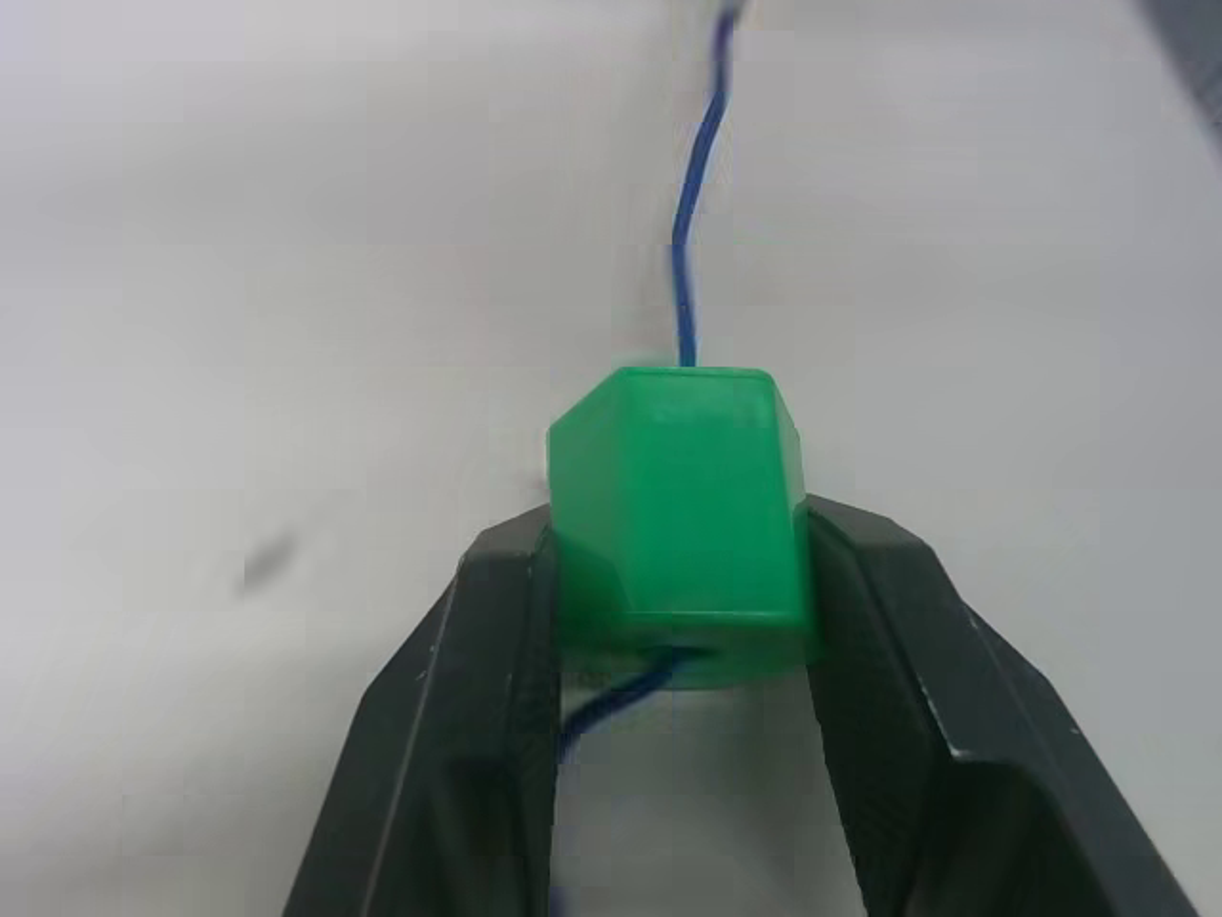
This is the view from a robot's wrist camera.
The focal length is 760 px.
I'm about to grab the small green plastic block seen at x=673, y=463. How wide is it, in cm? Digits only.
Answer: 2.8
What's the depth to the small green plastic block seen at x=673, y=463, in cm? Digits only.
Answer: 8.3
